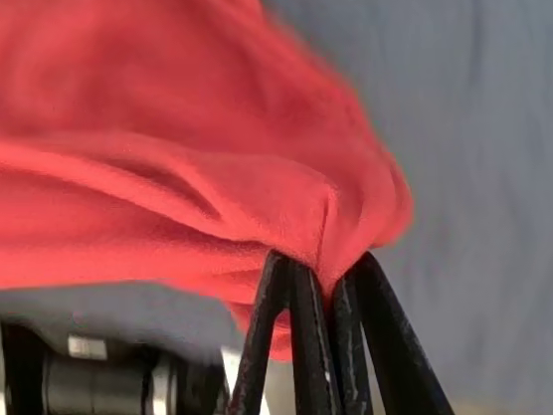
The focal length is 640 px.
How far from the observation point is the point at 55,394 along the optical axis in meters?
0.728

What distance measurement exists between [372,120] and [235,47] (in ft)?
0.211

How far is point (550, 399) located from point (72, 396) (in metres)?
0.578

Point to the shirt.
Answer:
[24, 187]

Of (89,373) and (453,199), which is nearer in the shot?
(453,199)

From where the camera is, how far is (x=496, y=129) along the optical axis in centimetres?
25.2

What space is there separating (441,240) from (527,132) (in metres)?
0.054

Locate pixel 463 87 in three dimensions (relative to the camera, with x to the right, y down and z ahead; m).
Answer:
(0.070, -0.045, 0.247)

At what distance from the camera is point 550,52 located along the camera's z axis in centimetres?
24.1

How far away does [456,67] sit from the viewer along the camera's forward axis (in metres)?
0.245

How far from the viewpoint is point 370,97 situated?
25.0cm

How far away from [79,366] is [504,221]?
58.9 cm

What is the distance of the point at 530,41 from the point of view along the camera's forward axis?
9.47 inches

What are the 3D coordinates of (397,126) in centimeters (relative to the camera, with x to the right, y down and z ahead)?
(4.6, -3.1, 25.3)

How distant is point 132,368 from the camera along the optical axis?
2.329 ft

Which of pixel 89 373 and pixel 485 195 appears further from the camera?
pixel 89 373

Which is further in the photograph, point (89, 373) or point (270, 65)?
point (89, 373)

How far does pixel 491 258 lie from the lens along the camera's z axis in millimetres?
270
